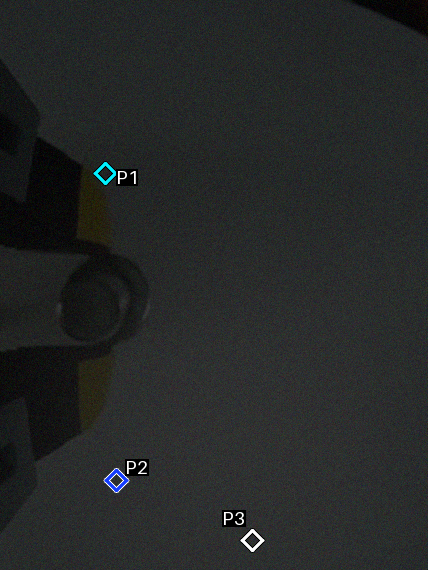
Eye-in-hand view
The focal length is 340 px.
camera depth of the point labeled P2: 5.9 inches.
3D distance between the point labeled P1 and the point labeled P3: 9.0 inches.
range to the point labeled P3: 6.6 inches.
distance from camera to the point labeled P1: 5.8 inches.
